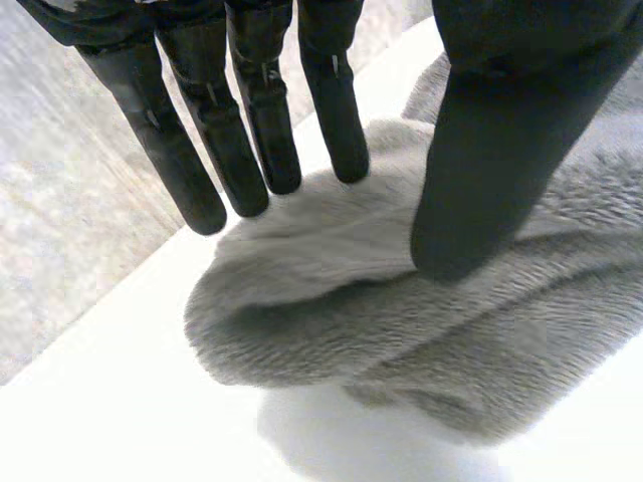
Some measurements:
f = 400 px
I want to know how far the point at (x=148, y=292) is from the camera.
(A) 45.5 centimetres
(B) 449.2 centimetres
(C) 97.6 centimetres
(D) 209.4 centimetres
(A) 45.5 centimetres
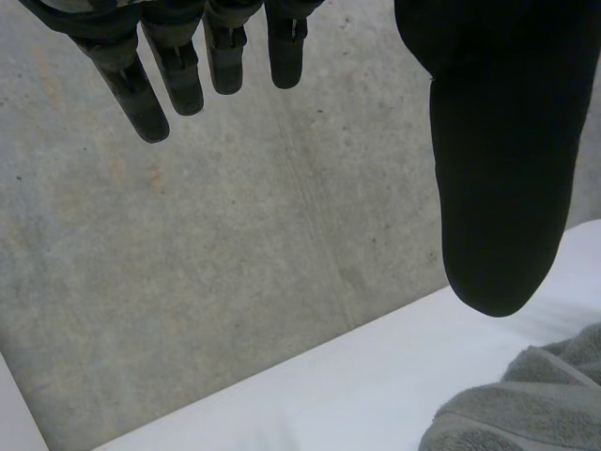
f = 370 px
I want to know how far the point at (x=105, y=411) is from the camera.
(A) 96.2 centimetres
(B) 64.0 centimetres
(B) 64.0 centimetres
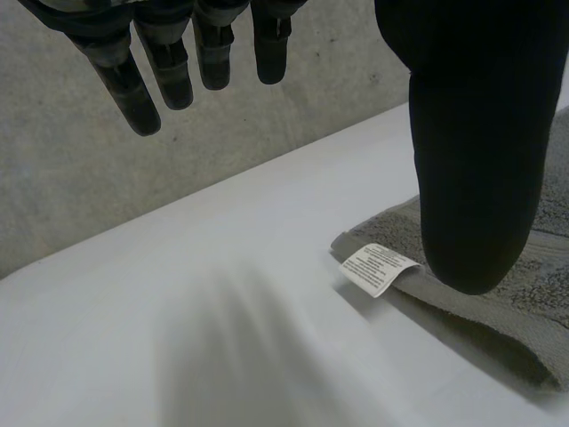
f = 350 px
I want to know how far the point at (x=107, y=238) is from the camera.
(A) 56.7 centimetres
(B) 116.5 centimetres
(A) 56.7 centimetres
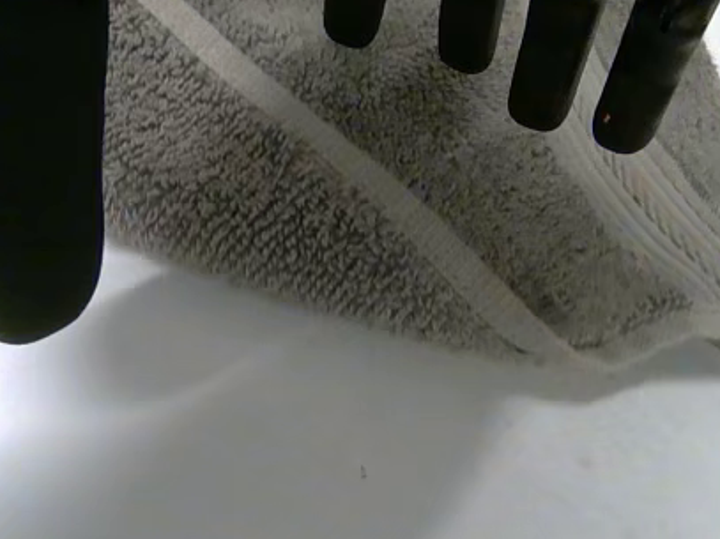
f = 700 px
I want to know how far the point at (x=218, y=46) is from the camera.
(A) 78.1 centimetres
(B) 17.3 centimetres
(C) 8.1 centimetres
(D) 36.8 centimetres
(B) 17.3 centimetres
